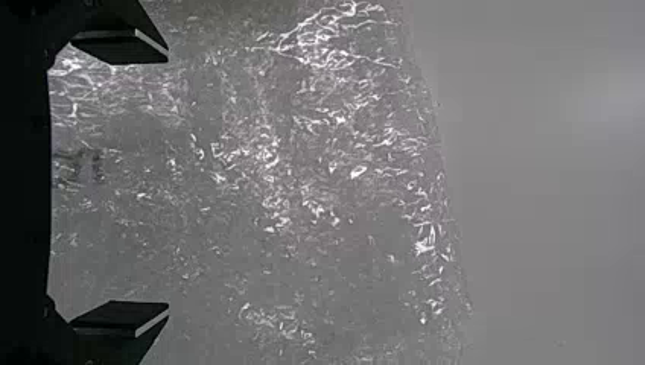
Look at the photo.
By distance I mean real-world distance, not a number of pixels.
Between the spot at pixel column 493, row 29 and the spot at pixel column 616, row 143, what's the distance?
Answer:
Around 12.1 cm, point to point.
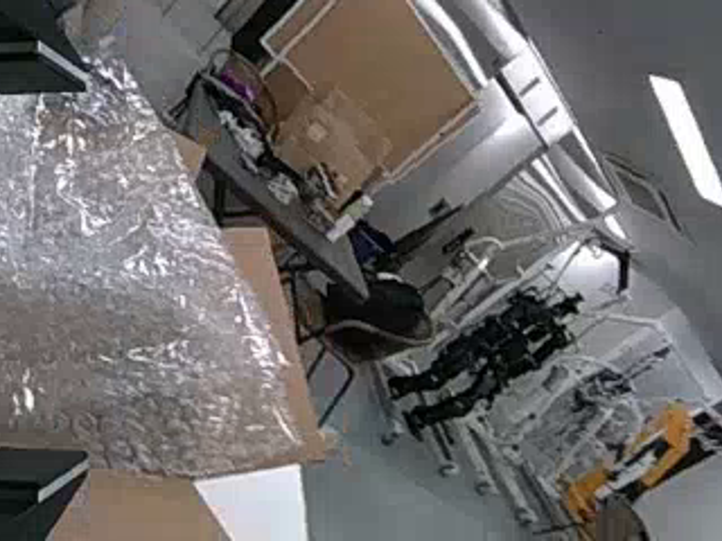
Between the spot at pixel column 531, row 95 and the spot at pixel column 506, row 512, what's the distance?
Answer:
Around 339.3 cm, point to point.
